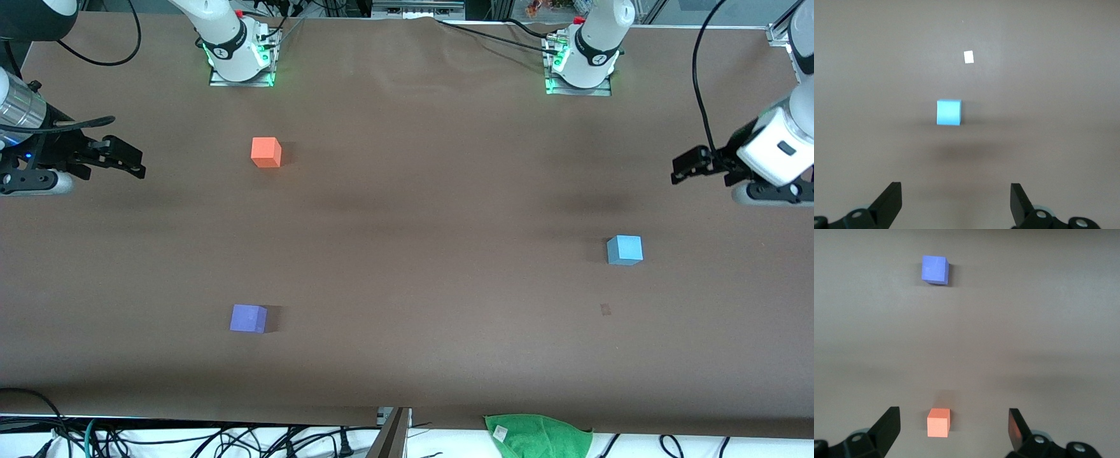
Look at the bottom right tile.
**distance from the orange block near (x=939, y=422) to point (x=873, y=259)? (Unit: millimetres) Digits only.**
512

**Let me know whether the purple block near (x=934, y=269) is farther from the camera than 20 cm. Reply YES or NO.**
YES

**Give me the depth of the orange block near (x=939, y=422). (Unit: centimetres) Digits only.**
54

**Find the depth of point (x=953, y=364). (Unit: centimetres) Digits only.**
57

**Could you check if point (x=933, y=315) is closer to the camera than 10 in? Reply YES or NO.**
NO

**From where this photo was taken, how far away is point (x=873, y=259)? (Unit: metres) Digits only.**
0.53

